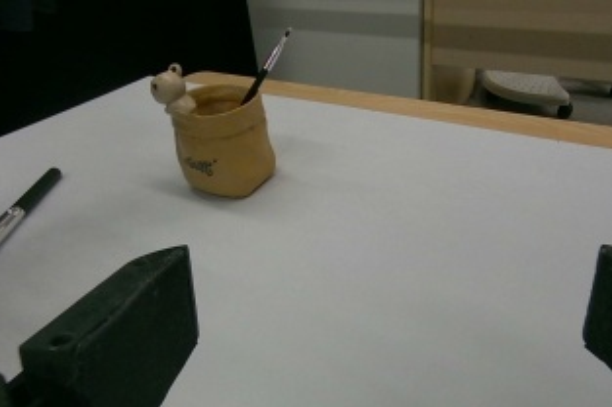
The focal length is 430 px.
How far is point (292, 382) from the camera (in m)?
0.225
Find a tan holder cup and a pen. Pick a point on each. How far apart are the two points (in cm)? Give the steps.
Tan holder cup: at (221, 132), depth ≈ 33.1 cm
Pen: at (255, 85), depth ≈ 35.3 cm
Gap in the image plane ≈ 4.9 cm
Depth gap = 35.3 - 33.1 = 2.2 cm
Distance = √(gap in the image plane² + depth gap²) = √(4.9² + 2.2²) = 5.4 cm
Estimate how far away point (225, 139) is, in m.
0.336
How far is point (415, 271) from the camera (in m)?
0.283
